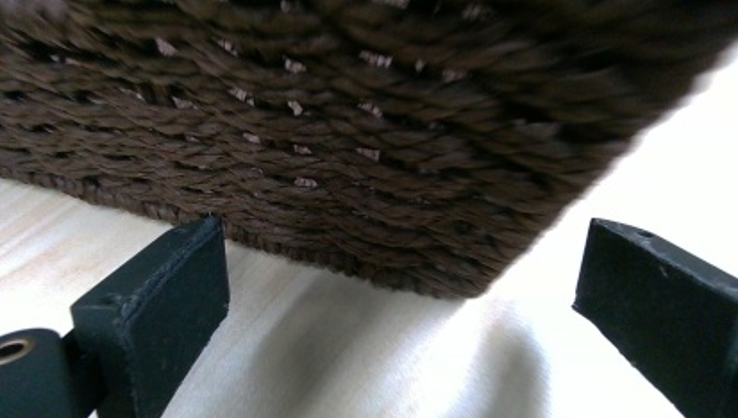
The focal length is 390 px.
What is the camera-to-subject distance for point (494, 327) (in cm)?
12.7

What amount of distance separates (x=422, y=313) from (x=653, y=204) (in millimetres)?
93

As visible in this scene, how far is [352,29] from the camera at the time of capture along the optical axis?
0.064 metres

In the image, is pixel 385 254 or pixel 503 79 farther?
pixel 385 254

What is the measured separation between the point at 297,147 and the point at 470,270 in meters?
0.063

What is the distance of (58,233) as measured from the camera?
147 millimetres

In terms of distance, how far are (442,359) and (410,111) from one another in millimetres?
84

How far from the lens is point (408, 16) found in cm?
6.1

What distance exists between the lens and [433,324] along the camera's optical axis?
0.130 meters

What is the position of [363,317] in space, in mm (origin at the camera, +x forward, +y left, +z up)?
(133, 2, -37)

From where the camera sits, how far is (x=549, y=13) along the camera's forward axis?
55mm

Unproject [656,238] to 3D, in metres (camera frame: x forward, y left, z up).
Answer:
(0.078, -0.058, -0.006)

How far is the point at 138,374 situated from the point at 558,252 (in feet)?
0.410

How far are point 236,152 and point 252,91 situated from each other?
27 millimetres

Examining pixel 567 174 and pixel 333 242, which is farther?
pixel 333 242

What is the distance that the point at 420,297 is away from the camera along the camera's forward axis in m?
0.135

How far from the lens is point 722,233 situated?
0.135 m

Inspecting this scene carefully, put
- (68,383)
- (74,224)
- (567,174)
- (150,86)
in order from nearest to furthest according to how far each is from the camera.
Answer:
(68,383), (567,174), (150,86), (74,224)

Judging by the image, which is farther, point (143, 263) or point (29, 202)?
point (29, 202)

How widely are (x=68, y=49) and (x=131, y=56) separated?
0.019 meters

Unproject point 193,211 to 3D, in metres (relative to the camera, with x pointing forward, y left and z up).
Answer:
(0.130, 0.059, -0.001)

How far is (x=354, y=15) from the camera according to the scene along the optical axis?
0.203 feet

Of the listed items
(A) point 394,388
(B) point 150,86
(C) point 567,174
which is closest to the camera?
(C) point 567,174
